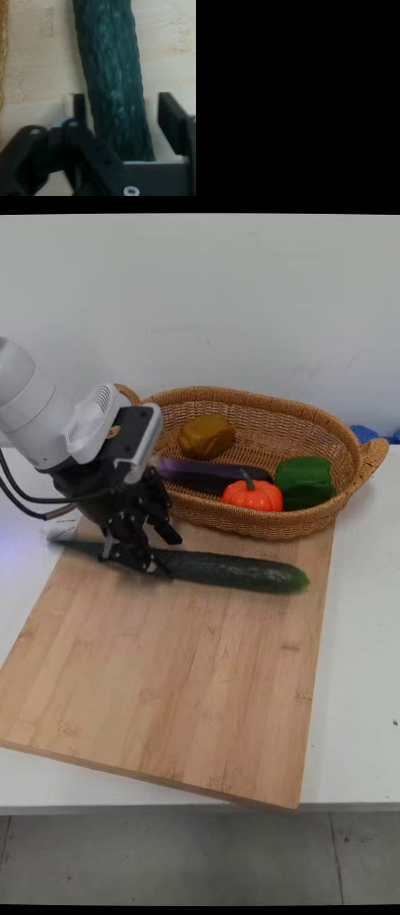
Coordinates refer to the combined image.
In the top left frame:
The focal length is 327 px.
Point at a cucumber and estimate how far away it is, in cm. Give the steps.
Pixel: (106, 51)
Edges: (81, 56), (138, 48)
Apparent size = √((138 - 81)² + (56 - 48)²) = 58 px
Physical size ≈ 3.5 cm
Depth = focal length × physical size / apparent size = 327 × 3.5 / 58 = 19.7 cm
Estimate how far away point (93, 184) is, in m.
0.107
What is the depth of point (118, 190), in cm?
9.4
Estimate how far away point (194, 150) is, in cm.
11.4
